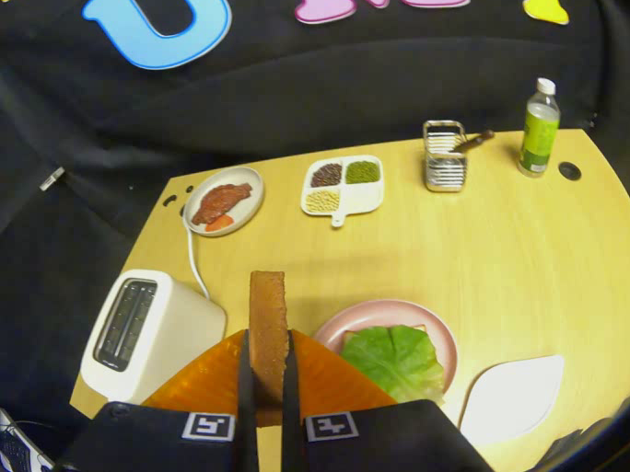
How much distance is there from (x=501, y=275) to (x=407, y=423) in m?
0.402

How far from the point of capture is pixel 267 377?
10.9 centimetres

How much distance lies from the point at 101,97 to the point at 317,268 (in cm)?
73.5

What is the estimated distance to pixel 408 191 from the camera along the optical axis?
53.8cm

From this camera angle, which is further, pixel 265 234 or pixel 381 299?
pixel 265 234

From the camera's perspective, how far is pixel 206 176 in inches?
31.31

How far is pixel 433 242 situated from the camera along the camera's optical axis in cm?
45.8

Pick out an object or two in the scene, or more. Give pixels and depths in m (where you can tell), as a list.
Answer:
- white toaster (146, 333): 0.303 m
- wooden table (505, 260): 0.393 m
- orange mat (211, 380): 0.096 m
- leafy greens (395, 361): 0.330 m
- green bottle (539, 130)
- white tray (514, 398)

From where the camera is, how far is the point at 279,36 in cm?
45.1

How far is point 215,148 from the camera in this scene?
75.0 centimetres

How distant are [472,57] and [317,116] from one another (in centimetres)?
39.0

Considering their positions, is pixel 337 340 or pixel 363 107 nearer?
pixel 337 340

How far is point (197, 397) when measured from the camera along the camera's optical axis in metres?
0.083

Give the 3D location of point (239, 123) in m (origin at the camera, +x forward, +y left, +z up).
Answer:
(0.668, 0.179, 0.313)

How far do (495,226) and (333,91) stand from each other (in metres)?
0.440

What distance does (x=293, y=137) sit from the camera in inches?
27.63

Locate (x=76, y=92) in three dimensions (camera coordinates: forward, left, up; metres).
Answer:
(0.532, 0.630, 0.442)
